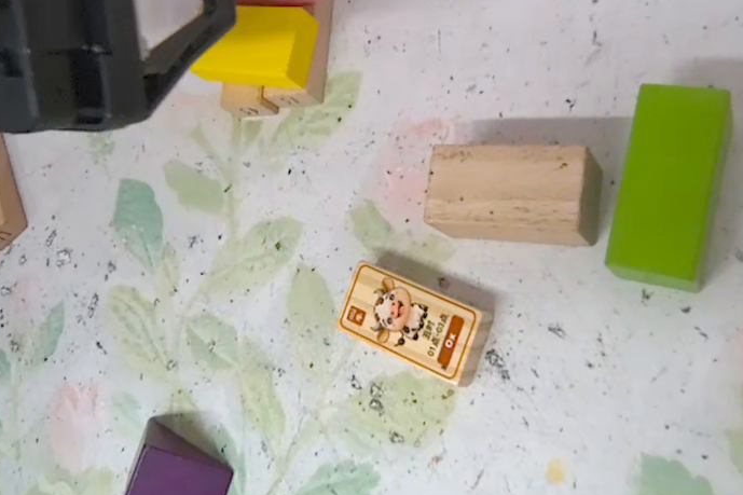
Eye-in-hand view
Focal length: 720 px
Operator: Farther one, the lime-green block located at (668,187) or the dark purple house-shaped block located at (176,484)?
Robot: the dark purple house-shaped block
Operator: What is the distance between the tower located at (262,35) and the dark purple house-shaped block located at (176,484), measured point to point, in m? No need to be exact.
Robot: 0.19m
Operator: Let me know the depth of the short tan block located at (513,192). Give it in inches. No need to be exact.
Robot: 10in
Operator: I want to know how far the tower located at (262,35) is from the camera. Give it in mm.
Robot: 325mm
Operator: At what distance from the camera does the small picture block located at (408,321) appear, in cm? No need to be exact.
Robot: 29cm
